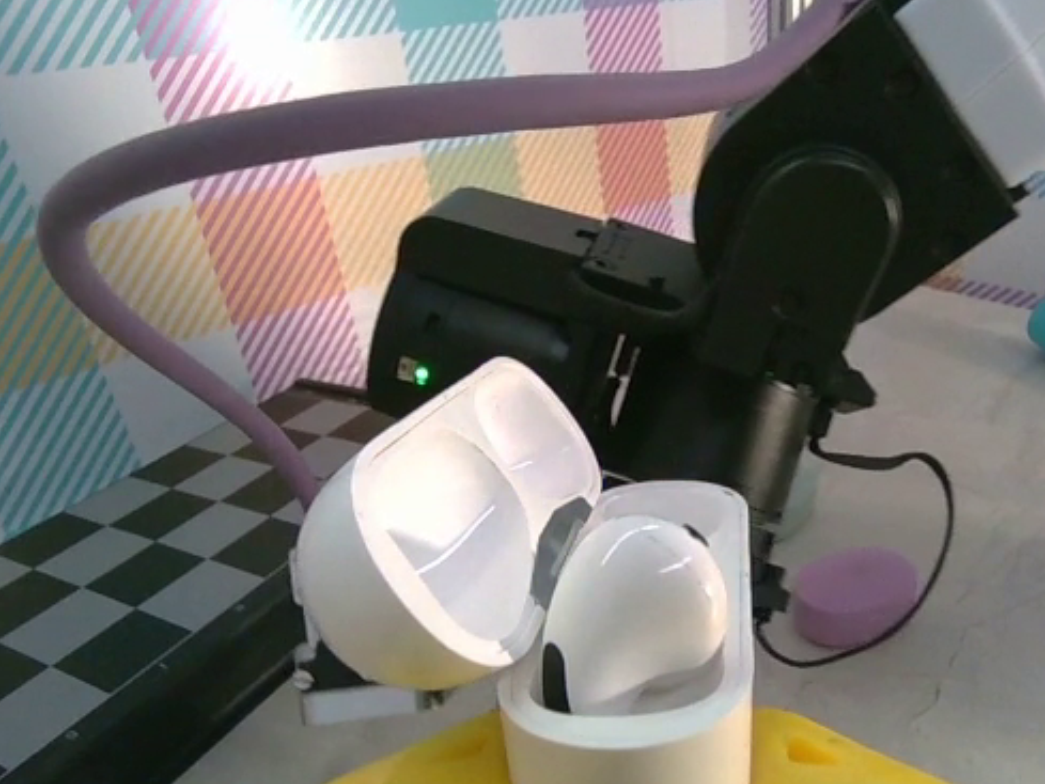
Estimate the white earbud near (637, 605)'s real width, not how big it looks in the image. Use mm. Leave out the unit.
15
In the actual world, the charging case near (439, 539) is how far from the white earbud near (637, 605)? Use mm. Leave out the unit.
18
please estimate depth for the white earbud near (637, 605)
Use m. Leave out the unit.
0.07
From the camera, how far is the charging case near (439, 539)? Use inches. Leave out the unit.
3
